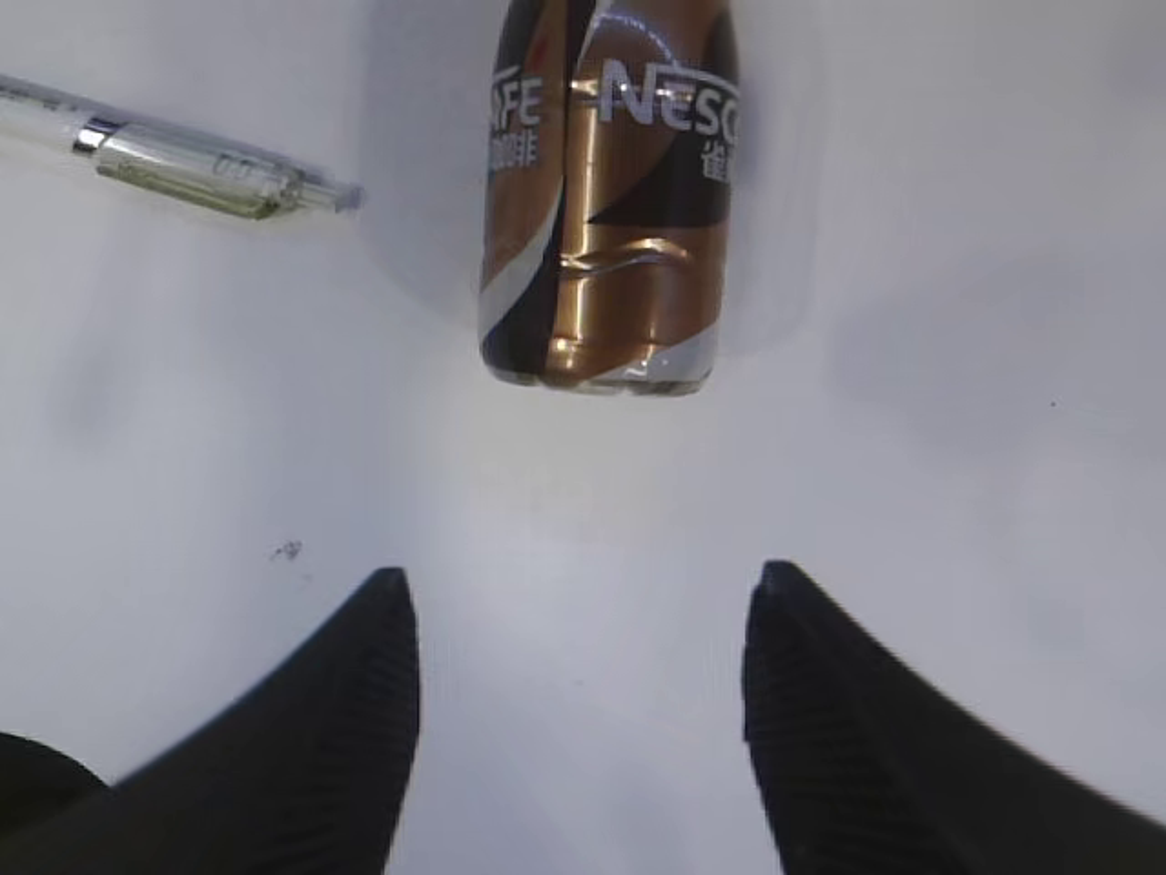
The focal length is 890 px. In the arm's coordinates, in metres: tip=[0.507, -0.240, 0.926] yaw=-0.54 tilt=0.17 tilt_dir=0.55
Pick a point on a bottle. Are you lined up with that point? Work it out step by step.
Bottle: pixel (613, 95)
Where the gripper would land: (530, 361)
Offset right in the image ≈ 0.016 m
Offset up in the image ≈ 0.068 m
Image right, in the arm's axes = (cos(yaw), sin(yaw)) = (cos(-0.54), sin(-0.54)) = (0.858, -0.514)
Image up, in the arm's axes = (-sin(yaw), cos(yaw)) = (0.514, 0.858)
Move = offset right × image right + offset up × image up = 0.016 × (0.858, -0.514) + 0.068 × (0.514, 0.858) = (0.049, 0.050) m
Target = tip + move = (0.507, -0.240) + (0.049, 0.050) = (0.556, -0.190) m
Length of the move = √(0.049² + 0.050²) = 0.070 m
Lined up (within 0.02 m)? 0.070 ≥ 0.02, so no
